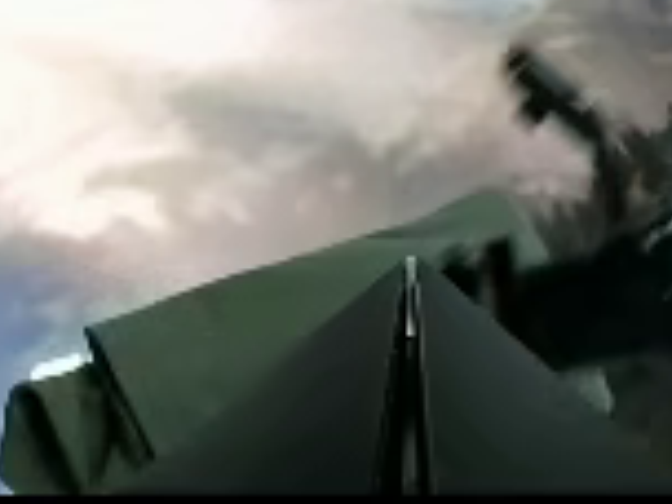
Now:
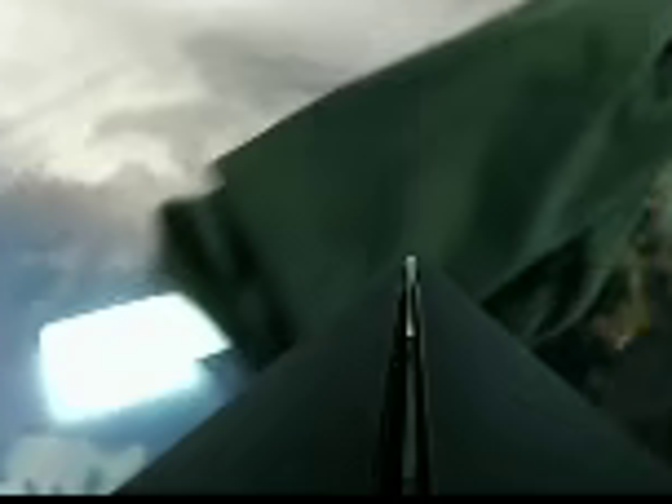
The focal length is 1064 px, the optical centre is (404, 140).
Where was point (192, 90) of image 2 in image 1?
[179, 145]
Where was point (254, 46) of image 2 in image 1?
[239, 100]
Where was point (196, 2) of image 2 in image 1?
[183, 58]
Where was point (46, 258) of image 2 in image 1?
[37, 310]
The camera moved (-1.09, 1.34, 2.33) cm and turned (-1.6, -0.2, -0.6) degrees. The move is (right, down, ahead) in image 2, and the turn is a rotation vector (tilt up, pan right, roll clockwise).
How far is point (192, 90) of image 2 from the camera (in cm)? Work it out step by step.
In image 1: (179, 145)
Lens distortion: small
With the camera's turn undone = (179, 145) rotated by (1.6, 0.2, 0.6) degrees = (183, 113)
Shift in y = 113 - 90 = 23 px
Pixels from centre = 113 - 140 = -27 px
Depth = (focal length * move down - pixels from centre * move ahead) / shift = (1064 * 1.34 - (-27) * 2.33) / 23 = (1425.76 - (-62.91)) / 23 = 1488.67 / 23 = 64.7 cm
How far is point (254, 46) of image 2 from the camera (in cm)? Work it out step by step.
In image 1: (239, 100)
Lens distortion: small
With the camera's turn undone = (239, 100) rotated by (1.6, 0.2, 0.6) degrees = (243, 69)
Shift in y = 69 - 46 = 23 px
Pixels from centre = 69 - 140 = -71 px
Depth = (focal length * move down - pixels from centre * move ahead) / shift = (1064 * 1.34 - (-71) * 2.33) / 23 = (1425.76 - (-165.43)) / 23 = 1591.19 / 23 = 69.2 cm
